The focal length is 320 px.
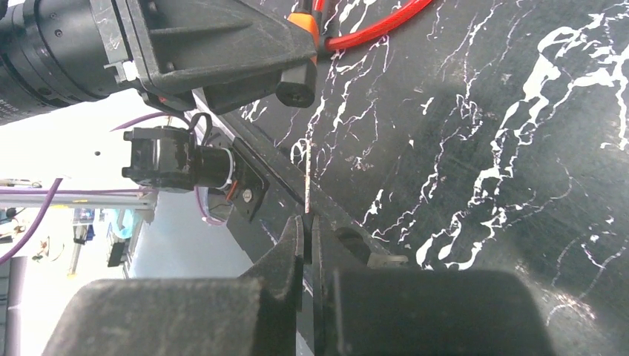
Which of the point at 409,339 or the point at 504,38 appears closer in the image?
the point at 409,339

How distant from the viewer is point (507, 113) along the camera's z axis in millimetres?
237

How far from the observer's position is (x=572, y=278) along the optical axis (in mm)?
203

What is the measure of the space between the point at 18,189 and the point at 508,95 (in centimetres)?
69.7

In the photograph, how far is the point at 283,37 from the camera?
0.17 metres

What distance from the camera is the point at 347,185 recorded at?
0.34 meters

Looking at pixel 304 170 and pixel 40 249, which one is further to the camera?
pixel 40 249

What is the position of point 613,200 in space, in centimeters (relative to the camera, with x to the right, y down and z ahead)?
(18.0, 1.2, 19.2)

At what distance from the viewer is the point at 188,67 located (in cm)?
15.7

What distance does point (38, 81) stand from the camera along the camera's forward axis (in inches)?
6.80

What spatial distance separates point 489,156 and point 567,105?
56mm

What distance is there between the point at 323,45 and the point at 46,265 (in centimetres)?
136.3

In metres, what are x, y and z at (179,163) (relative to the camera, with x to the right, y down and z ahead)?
(-0.175, -0.023, 0.412)

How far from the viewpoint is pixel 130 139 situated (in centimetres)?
40.1

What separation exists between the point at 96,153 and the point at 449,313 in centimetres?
46.2

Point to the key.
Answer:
(306,178)

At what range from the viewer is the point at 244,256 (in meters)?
0.47

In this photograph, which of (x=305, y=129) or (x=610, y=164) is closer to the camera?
(x=610, y=164)
